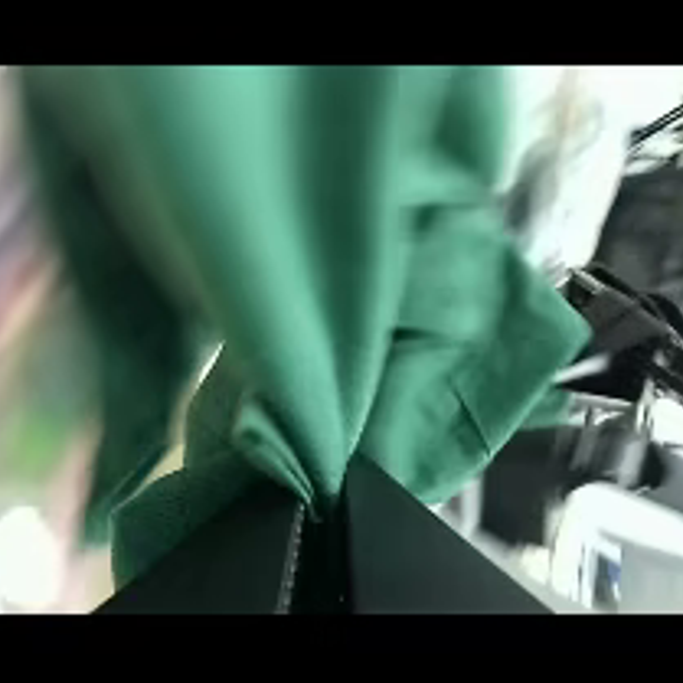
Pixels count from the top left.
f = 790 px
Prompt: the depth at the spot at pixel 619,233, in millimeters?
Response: 1734 mm.

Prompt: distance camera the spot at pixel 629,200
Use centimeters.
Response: 171.3 cm.

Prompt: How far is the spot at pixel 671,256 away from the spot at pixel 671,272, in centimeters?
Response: 3.5 cm.

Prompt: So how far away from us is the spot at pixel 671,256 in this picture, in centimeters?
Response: 170.5 cm.

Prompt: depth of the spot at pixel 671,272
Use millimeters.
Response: 1709 mm.

